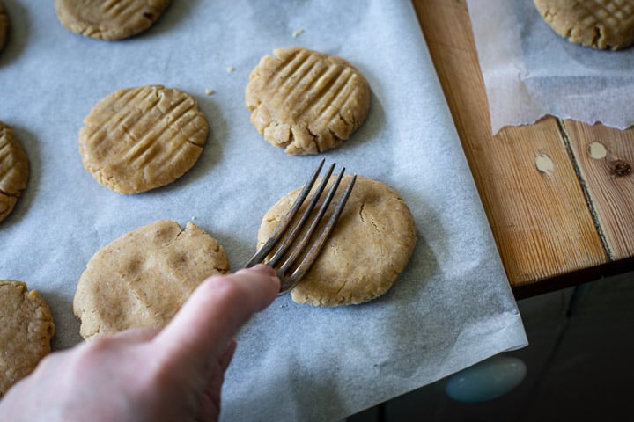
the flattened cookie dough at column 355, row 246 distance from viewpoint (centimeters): 34
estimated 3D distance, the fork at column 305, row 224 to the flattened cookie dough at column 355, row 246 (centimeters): 2
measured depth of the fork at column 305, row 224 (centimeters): 34
